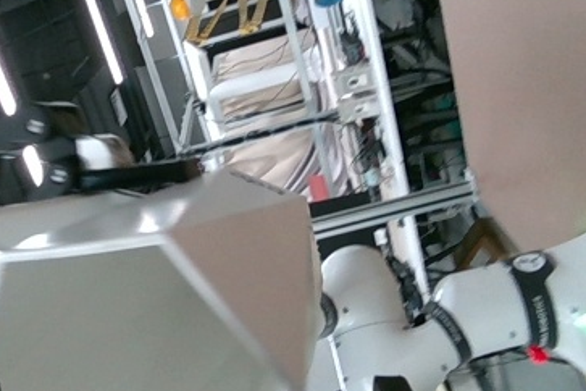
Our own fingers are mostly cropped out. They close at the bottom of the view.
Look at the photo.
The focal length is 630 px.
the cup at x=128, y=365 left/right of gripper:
left
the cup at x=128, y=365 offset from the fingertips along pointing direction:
16 mm
